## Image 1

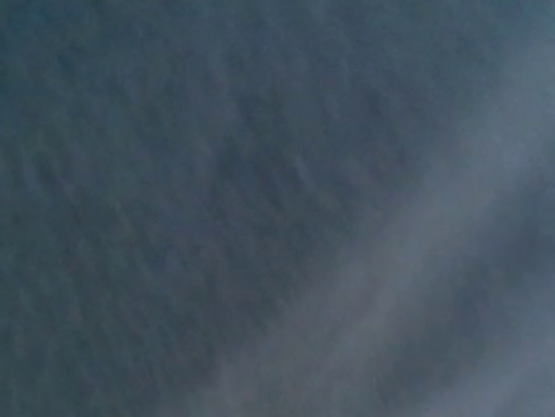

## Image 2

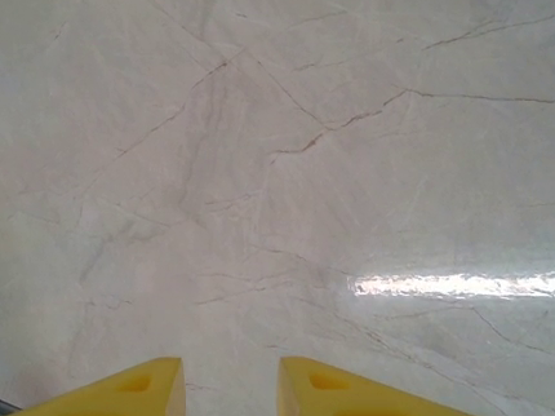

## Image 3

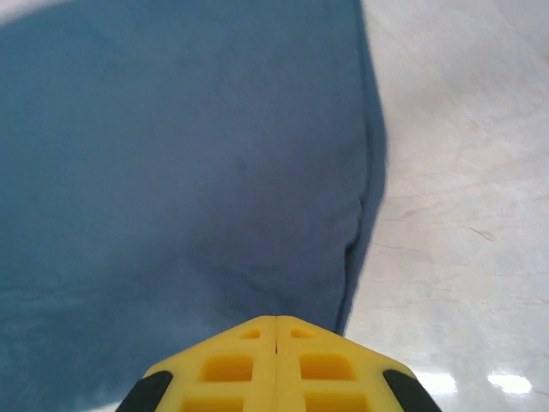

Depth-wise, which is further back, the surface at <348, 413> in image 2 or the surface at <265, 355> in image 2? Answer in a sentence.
The surface at <265, 355> in image 2 is deeper.
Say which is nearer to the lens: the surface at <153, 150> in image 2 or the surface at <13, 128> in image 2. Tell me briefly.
Should be the surface at <153, 150> in image 2.
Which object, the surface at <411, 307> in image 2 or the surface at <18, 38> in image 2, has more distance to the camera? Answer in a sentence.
That would be the surface at <18, 38> in image 2.
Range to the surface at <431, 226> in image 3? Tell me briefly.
Looks like 24.1 cm.
